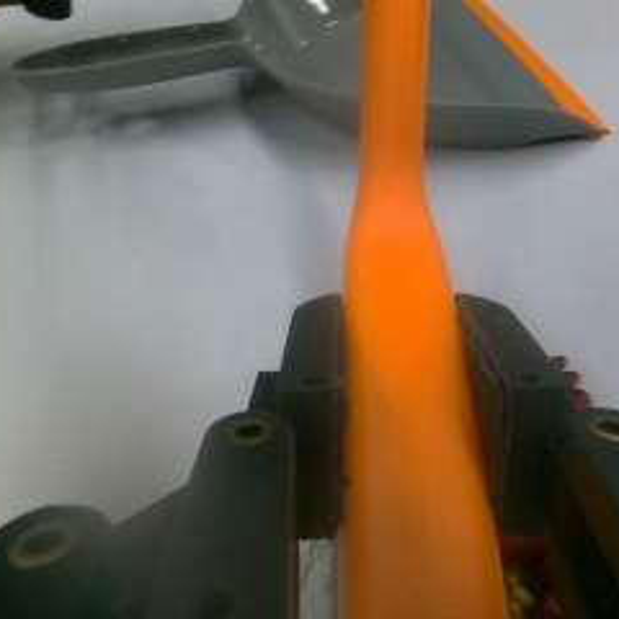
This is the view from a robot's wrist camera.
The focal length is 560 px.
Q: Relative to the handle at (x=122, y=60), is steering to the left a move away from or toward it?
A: toward
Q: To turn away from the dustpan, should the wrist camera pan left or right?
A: left
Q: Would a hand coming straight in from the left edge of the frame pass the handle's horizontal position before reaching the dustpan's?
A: yes
